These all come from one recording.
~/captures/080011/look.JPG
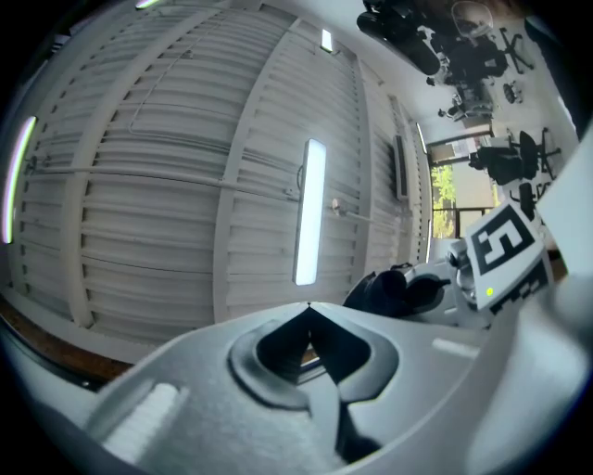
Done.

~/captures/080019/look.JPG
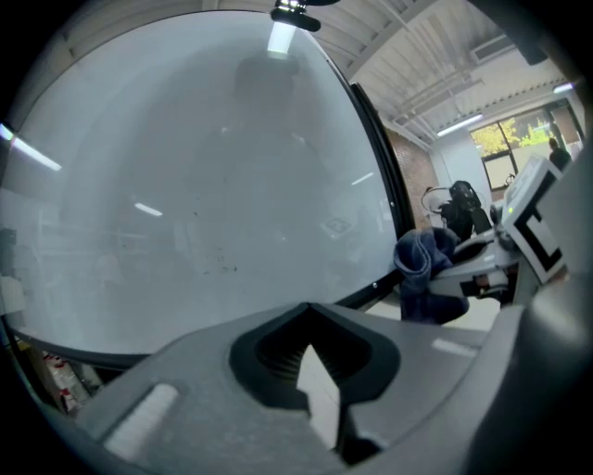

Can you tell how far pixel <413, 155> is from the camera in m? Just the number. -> 1.89
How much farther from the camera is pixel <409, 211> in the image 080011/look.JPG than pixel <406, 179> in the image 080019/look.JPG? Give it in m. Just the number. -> 0.39
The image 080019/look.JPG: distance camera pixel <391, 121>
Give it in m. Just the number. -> 1.63
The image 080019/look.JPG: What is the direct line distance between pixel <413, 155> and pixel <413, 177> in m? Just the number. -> 0.58
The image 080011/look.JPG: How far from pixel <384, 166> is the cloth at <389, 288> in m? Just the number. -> 2.55
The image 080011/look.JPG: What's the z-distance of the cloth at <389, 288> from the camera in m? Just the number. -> 0.13
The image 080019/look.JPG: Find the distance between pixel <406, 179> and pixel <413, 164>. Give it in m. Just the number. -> 0.54
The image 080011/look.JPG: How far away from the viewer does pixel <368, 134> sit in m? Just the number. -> 1.58
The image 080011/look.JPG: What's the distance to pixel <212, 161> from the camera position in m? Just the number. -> 0.89
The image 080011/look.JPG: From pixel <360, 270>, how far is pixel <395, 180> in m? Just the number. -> 1.84
